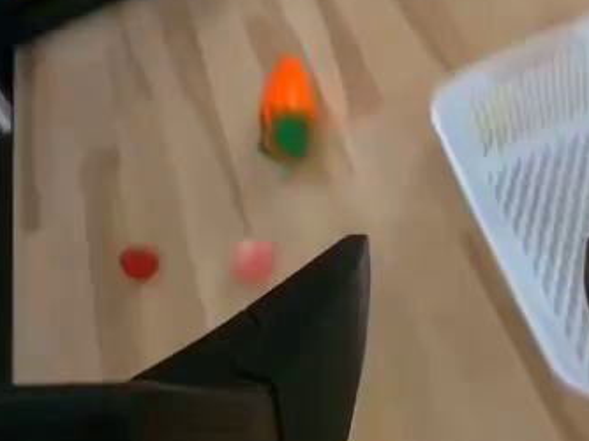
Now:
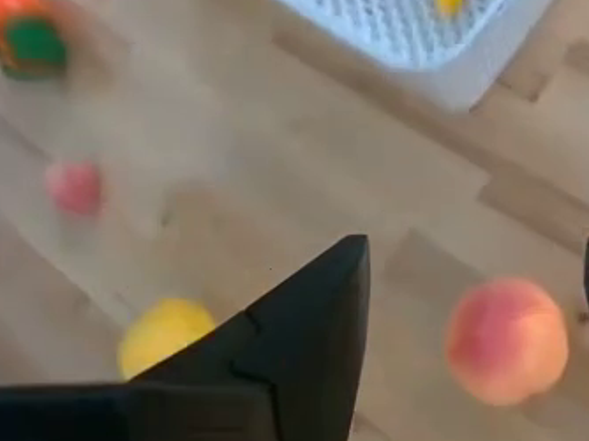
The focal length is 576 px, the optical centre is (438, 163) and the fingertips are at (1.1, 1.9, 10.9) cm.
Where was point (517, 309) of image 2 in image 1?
out of view
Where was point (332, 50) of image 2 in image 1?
[501, 276]
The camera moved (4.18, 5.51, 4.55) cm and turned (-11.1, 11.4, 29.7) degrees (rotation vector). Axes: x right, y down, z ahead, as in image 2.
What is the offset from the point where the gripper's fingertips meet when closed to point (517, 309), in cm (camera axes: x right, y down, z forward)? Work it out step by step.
Match in image 1: out of view, so can't triangulate
Estimated depth ~ 23.5 cm
Right of the camera = (x - centre x) * depth / focal length = (517 - 438) * 23.5 / 576 = 3.2 cm
Down from the camera = (y - centre y) * depth / focal length = (309 - 163) * 23.5 / 576 = 6.0 cm
Offset = (right, down, depth) - fingertips = (3.2, 6.0, 23.5) - (1.1, 1.9, 10.9) = (2.1, 4.1, 12.6) cm
Would closing now pinch that exact spot? no
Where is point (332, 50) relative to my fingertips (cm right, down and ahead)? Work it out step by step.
Match in image 1: (501, 276)
Lens distortion: small
With the camera's turn undone = (501, 276) rotated by (11.1, -11.4, -29.7) degrees = (409, 151)
Shift in y = 151 - 50 = 101 px
Pixels from centre = 151 - 163 = -12 px
Depth = (focal length * move down - pixels from centre * move ahead) / shift = (576 * 5.51 - (-12) * 4.55) / 101 = (3173.76 - (-54.6)) / 101 = 3228.36 / 101 = 32.0 cm
Right of the camera = (x - centre x) * depth / focal length = (332 - 438) * 32.0 / 576 = -5.9 cm
Down from the camera = (y - centre y) * depth / focal length = (50 - 163) * 32.0 / 576 = -6.3 cm
Offset = (right, down, depth) - fingertips = (-5.9, -6.3, 32.0) - (1.1, 1.9, 10.9) = (-7.0, -8.2, 21.1) cm
Would closing now pinch that exact spot? no
